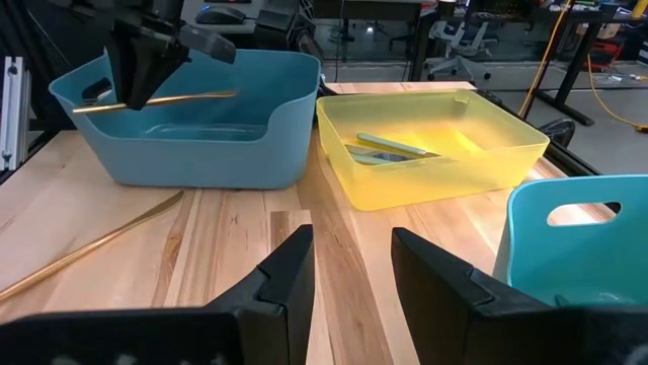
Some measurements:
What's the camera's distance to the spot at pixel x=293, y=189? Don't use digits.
Forty centimetres.
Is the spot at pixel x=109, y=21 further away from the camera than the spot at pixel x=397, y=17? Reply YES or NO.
NO.
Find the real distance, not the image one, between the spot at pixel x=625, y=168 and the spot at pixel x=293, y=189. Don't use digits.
Two hundred fifty-eight centimetres.
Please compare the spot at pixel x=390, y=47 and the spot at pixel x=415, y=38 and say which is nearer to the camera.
The spot at pixel x=415, y=38.
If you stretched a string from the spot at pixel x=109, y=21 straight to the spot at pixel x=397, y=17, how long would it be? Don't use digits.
Seventy-six centimetres.
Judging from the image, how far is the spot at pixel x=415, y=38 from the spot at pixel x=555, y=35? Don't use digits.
Ninety-five centimetres.
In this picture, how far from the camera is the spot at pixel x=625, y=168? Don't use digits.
Two hundred ten centimetres.
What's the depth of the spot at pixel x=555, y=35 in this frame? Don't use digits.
Two hundred thirteen centimetres.
